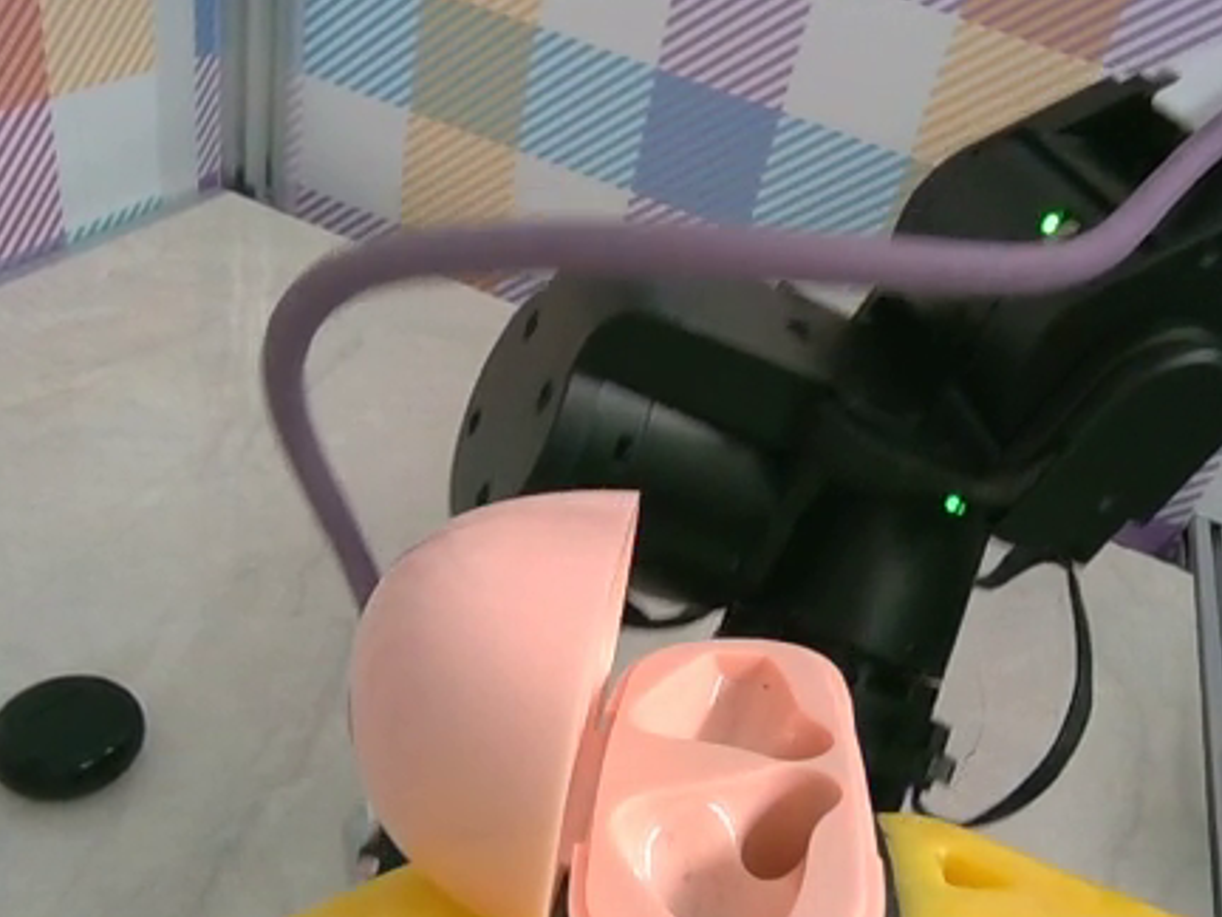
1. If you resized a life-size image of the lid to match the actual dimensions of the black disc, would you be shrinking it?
no
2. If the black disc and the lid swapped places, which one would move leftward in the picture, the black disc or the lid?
the lid
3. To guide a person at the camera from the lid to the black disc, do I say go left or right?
left
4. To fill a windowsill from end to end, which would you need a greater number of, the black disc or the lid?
the lid
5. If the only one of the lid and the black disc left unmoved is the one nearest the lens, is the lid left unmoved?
yes
